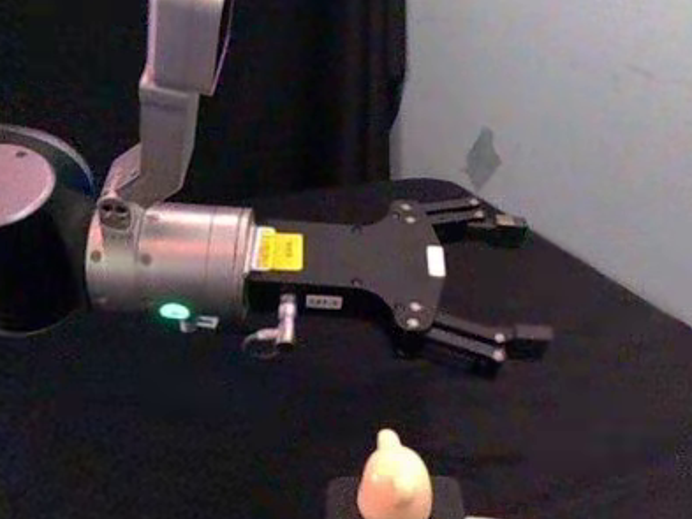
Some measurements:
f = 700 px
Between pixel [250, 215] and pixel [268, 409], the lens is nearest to pixel [250, 215].
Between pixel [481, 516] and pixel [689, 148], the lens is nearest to pixel [481, 516].
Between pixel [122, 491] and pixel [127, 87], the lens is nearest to pixel [122, 491].
